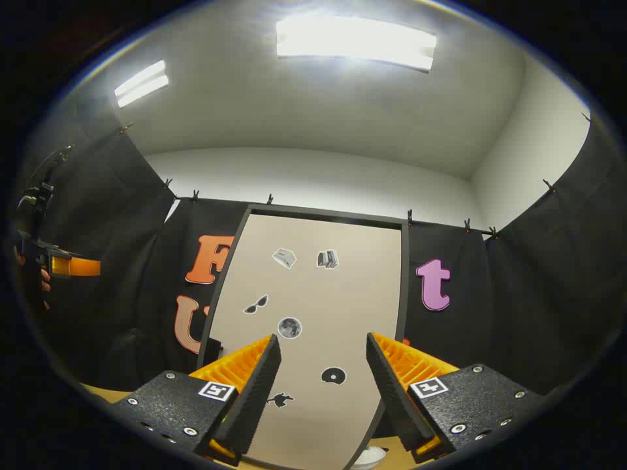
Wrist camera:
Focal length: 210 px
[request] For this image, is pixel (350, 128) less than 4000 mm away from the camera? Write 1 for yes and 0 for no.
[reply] 1
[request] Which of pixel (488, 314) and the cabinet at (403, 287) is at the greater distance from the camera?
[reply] pixel (488, 314)
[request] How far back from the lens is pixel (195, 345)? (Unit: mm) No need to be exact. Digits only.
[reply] 711
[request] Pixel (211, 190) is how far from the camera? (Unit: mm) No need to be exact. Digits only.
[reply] 1863
